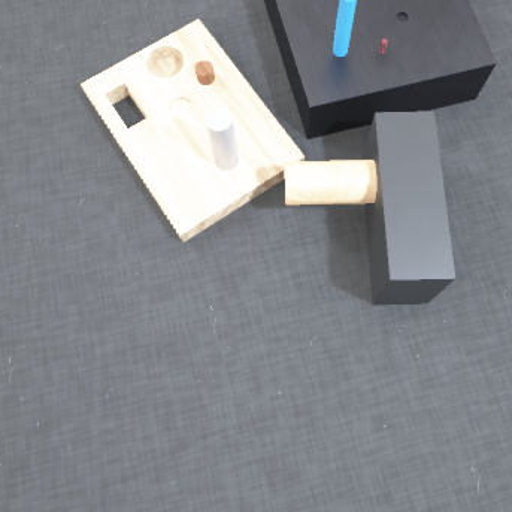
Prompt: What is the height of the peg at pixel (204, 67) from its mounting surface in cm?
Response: approx. 1.5cm

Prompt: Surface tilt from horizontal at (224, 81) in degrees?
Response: approx. 0°

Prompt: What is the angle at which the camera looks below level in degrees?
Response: approx. 74°

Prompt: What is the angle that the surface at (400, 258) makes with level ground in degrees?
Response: approx. 0°

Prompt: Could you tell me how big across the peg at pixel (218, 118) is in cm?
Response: approx. 1.9cm

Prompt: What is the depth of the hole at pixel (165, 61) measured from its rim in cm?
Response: approx. 1.7cm

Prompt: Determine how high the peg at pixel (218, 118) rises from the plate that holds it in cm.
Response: approx. 6.8cm

